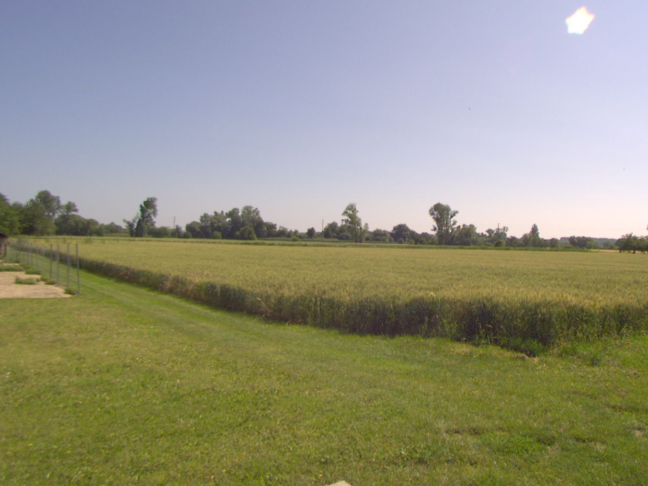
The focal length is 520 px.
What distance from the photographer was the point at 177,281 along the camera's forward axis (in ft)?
69.3

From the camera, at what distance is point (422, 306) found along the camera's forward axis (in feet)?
31.7

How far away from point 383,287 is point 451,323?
317 centimetres

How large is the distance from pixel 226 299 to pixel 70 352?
8379 millimetres

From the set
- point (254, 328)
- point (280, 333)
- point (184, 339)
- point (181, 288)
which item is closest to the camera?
point (184, 339)

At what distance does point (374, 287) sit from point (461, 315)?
3.40 meters

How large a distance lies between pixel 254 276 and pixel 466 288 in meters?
9.02

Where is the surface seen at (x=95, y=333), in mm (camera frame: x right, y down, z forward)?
(-4439, 1719, 10665)

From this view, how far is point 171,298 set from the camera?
19292 mm

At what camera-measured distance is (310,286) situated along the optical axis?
13871mm

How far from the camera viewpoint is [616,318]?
819 cm

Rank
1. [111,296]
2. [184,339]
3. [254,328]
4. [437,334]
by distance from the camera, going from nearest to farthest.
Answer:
[437,334] < [184,339] < [254,328] < [111,296]

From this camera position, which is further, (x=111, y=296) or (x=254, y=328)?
(x=111, y=296)

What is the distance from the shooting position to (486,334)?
8.16 metres

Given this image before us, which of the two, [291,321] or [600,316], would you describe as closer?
[600,316]

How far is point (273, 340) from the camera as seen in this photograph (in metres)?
10.00

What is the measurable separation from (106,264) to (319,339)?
23481 millimetres

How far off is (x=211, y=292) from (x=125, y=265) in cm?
1120

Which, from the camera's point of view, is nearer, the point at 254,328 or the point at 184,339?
the point at 184,339

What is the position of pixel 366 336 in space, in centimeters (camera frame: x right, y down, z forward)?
(85, 174, 1006)

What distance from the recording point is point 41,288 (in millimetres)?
22095

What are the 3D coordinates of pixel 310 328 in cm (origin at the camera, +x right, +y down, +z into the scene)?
(-28, 185, 1180)

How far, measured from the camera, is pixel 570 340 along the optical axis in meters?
7.43
